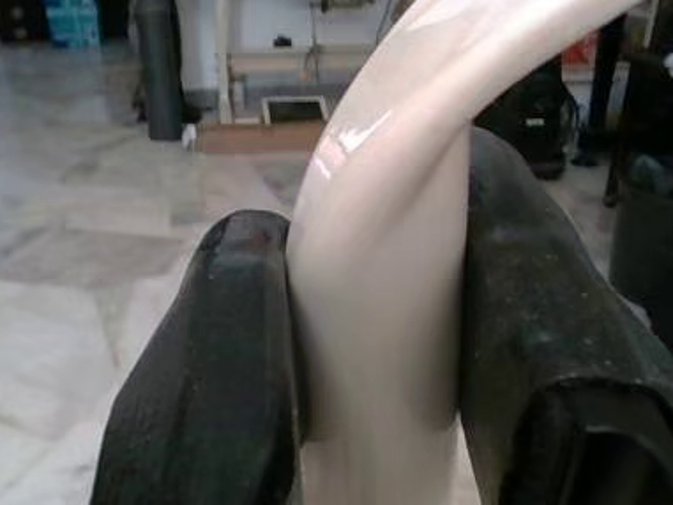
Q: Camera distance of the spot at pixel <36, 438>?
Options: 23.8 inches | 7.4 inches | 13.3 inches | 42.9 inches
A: 42.9 inches
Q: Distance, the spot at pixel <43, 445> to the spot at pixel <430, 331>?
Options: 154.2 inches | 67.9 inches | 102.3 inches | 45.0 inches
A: 45.0 inches
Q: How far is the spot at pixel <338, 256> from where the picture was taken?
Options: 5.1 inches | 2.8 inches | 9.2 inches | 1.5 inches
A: 2.8 inches
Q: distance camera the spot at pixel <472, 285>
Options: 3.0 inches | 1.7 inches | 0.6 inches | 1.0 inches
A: 3.0 inches
